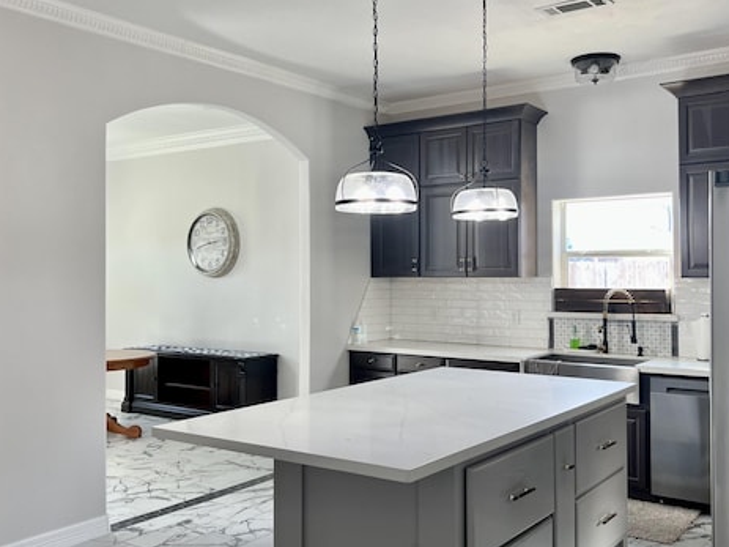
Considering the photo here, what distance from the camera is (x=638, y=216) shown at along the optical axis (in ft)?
17.6

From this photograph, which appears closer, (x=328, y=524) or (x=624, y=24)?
(x=328, y=524)

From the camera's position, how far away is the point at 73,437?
416 cm

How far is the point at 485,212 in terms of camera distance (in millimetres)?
3657

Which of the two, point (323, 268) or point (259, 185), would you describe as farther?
point (259, 185)

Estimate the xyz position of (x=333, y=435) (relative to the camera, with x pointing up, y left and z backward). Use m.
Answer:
(-0.53, 0.10, -2.51)

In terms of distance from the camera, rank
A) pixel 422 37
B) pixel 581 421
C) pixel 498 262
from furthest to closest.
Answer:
1. pixel 498 262
2. pixel 422 37
3. pixel 581 421

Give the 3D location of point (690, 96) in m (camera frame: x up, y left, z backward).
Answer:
(1.11, -2.04, -4.71)

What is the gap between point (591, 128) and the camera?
5429 millimetres

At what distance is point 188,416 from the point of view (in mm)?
7318

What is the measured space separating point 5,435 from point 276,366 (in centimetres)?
343

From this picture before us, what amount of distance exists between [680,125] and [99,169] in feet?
11.6

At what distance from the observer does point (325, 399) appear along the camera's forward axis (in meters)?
3.20

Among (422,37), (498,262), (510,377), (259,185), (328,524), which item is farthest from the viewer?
(259,185)

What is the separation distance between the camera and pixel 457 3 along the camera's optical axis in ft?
13.1

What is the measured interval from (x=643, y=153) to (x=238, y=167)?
12.9 ft

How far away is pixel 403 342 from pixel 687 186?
2.55 meters

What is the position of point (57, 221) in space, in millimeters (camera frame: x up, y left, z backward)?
(274, 1613, -4055)

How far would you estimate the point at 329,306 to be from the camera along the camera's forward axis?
5.97 meters

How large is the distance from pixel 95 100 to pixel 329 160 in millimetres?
2109

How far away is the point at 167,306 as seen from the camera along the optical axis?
322 inches

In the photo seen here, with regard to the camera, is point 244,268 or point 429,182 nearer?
point 429,182

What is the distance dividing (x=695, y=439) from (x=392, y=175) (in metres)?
2.63
